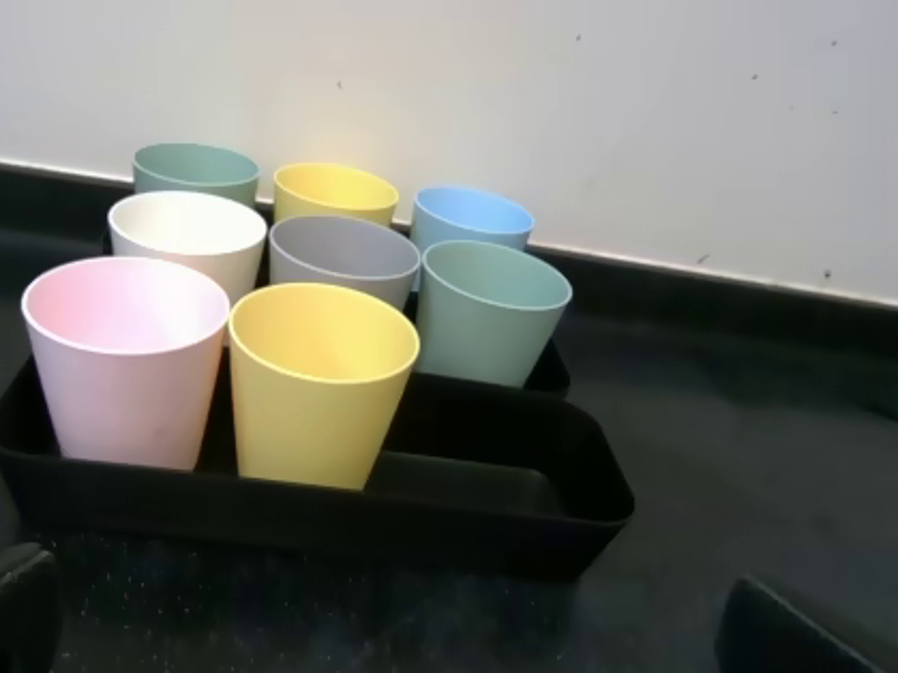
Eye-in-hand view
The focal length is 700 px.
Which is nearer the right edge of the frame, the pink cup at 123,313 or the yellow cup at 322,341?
The yellow cup.
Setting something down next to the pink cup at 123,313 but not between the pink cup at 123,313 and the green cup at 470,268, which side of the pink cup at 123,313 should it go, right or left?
Left.
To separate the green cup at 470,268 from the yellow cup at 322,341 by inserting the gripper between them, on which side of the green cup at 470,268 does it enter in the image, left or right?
Left.
